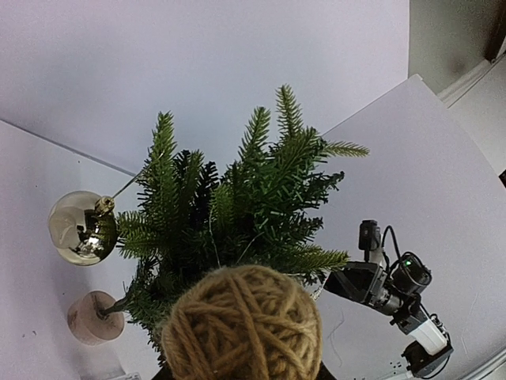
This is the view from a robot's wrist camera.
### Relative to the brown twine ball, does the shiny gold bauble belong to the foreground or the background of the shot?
the background

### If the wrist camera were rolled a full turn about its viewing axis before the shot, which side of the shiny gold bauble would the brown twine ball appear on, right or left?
right

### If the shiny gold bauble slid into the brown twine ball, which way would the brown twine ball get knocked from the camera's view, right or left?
right

